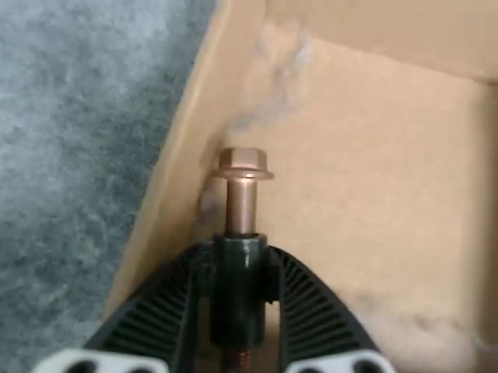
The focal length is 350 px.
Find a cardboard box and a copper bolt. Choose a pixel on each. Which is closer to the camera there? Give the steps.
Cardboard box: pixel (373, 195), depth ≈ 16.9 cm
Copper bolt: pixel (242, 187), depth ≈ 11.8 cm
Comparison: 11.8 < 16.9
Closer to the camera: copper bolt
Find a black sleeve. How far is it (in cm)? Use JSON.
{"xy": [236, 291], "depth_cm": 11.1}
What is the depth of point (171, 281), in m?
0.10
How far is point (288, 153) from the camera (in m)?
0.17
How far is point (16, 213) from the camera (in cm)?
15.3
